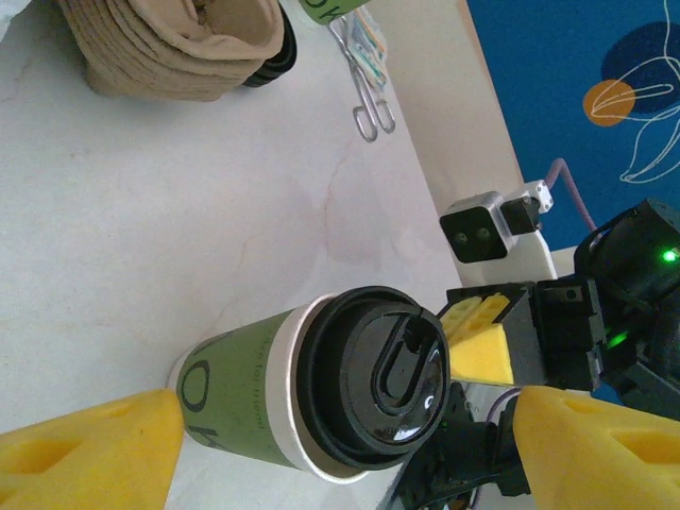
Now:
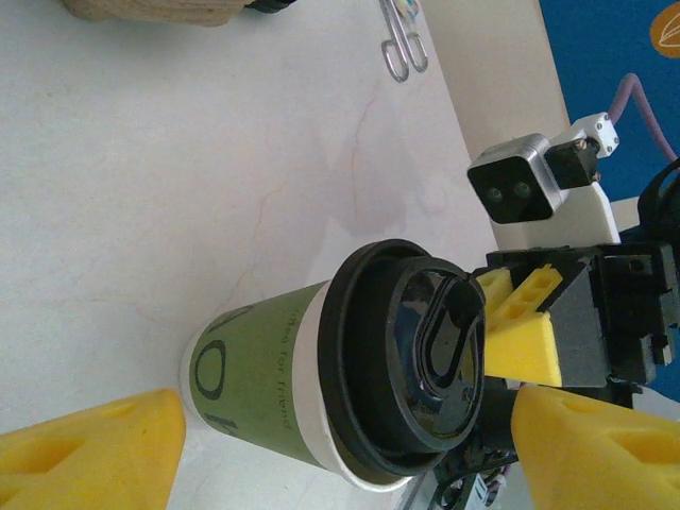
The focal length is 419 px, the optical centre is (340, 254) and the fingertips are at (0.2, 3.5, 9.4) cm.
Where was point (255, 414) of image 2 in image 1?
[233, 421]
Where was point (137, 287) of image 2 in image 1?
[134, 314]
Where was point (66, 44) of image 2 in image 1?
[88, 116]
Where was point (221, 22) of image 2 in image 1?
[215, 98]
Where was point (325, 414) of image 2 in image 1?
[293, 416]
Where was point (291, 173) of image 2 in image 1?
[271, 220]
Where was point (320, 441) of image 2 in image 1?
[288, 440]
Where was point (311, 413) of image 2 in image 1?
[281, 415]
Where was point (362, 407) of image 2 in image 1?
[326, 412]
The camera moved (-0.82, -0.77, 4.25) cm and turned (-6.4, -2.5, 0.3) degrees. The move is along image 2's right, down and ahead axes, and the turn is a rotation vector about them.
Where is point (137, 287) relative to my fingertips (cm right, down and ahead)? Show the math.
Same point in image 1: (134, 314)
Lens distortion: small
With the camera's turn undone = (134, 314) rotated by (6.4, 2.5, -0.3) degrees = (158, 267)
Shift in x = 158 - 137 = 21 px
Pixels from centre = 158 - 340 = -182 px
Depth = (focal length * move right - pixels from centre * move ahead) / shift = (419 * (-0.82) - (-182) * 4.25) / 21 = (-343.58 - (-773.5)) / 21 = 429.92 / 21 = 20.5 cm
Right of the camera = (x - centre x) * depth / focal length = (137 - 340) * 20.5 / 419 = -9.9 cm
Down from the camera = (y - centre y) * depth / focal length = (287 - 254) * 20.5 / 419 = 1.6 cm
From the fingertips = (right, down, depth) - fingertips = (-9.9, 1.6, 20.5) - (0.2, 3.5, 9.4) = (-10.1, -1.9, 11.1) cm
Between the fingers? no
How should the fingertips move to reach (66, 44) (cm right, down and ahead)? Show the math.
Same point in image 1: (88, 116)
Lens distortion: small
With the camera's turn undone = (88, 116) rotated by (6.4, 2.5, -0.3) degrees = (101, 68)
Shift in x = 101 - 66 = 35 px
Pixels from centre = 101 - 340 = -239 px
Depth = (focal length * move right - pixels from centre * move ahead) / shift = (419 * (-0.82) - (-239) * 4.25) / 35 = (-343.58 - (-1015.75)) / 35 = 672.17 / 35 = 19.2 cm
Right of the camera: about -12.7 cm
Down from the camera: about -9.7 cm
From the fingertips = (right, down, depth) - fingertips = (-12.7, -9.7, 19.2) - (0.2, 3.5, 9.4) = (-12.9, -13.2, 9.8) cm
Between the fingers? no
